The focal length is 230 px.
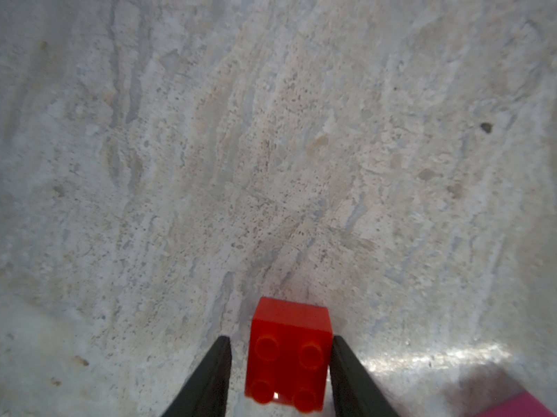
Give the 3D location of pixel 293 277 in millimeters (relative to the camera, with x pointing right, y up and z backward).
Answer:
(7, -30, -105)

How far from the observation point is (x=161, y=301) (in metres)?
0.11

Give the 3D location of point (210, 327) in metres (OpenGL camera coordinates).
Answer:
(-0.032, -0.053, -0.111)

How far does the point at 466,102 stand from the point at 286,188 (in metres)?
0.08

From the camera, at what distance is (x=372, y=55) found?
3.78 inches

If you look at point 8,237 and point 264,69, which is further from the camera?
point 8,237

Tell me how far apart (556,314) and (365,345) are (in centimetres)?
7.7

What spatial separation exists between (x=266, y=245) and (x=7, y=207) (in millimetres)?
136

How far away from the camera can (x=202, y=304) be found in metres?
0.11

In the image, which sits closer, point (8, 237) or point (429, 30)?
point (429, 30)

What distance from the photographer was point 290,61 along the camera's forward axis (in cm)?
10.0

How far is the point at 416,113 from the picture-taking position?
95 mm

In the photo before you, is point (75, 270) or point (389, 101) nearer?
point (389, 101)

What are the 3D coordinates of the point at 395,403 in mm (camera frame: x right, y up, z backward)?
(53, -82, -103)

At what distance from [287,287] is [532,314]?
0.333 feet

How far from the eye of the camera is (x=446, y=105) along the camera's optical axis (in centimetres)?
9.4

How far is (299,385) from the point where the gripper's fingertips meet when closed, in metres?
0.02

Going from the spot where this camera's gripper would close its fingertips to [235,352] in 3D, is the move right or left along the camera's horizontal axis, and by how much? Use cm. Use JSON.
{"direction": "left", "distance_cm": 2.1}

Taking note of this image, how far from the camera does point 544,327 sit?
94 mm

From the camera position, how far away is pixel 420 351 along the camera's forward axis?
10.1 centimetres

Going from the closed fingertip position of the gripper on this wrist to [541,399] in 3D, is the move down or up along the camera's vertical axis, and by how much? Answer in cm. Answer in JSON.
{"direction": "down", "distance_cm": 2.3}

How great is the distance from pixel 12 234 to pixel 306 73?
16.5cm

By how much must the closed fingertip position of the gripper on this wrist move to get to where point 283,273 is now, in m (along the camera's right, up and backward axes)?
(0.001, 0.024, -0.011)

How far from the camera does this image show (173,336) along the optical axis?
11.4 centimetres

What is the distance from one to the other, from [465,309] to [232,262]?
0.337 feet
